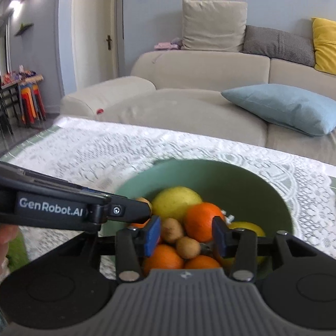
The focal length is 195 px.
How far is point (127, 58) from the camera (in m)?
1.46
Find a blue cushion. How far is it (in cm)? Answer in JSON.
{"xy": [285, 108], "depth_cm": 55.8}
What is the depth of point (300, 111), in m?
0.52
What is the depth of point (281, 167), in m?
0.40
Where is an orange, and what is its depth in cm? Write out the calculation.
Location: (202, 222)
Endpoints: (191, 237), (213, 204)
Apparent size = sqrt((213 - 191)^2 + (237 - 204)^2) = 40 px
Actual size: about 4.3 cm
Distance = focal length * actual size / apparent size = 195 * 4.3 / 40 = 21.0 cm
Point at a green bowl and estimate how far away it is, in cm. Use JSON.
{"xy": [241, 181], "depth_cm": 24.8}
